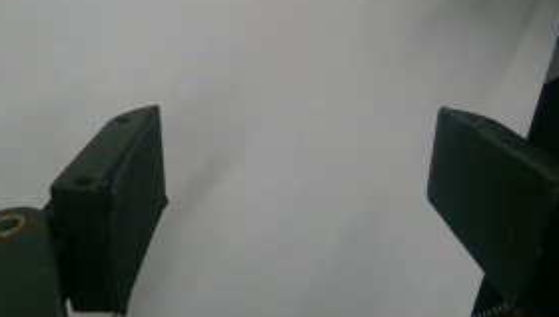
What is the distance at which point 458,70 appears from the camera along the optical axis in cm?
24.4

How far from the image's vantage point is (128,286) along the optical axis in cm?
7.8

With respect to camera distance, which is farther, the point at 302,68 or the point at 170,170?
the point at 302,68

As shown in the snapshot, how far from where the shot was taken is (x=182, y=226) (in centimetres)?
14.9

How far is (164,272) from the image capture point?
0.465 feet

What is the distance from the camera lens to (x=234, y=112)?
0.570 ft

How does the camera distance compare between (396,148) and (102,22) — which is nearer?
(102,22)

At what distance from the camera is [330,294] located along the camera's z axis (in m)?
0.164

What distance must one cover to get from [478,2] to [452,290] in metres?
0.187

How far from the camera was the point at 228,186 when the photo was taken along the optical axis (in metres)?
0.162

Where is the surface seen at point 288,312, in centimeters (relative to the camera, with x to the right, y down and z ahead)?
(0.3, 5.4, 15.5)

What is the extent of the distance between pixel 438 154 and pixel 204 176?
0.270ft

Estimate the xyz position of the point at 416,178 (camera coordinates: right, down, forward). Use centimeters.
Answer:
(6.2, 0.9, 20.3)

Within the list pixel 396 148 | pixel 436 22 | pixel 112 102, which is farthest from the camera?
pixel 436 22

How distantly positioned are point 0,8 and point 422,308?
0.197 m

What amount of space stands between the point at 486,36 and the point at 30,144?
0.838ft

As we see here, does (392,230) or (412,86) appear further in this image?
(412,86)

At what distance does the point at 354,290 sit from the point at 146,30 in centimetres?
13.0

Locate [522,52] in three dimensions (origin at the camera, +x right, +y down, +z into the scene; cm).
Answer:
(15.2, -6.7, 27.8)

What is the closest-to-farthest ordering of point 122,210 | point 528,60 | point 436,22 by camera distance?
point 122,210
point 436,22
point 528,60

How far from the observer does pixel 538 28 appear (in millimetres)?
296

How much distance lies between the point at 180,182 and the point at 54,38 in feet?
0.232

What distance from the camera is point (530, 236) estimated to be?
0.078 metres
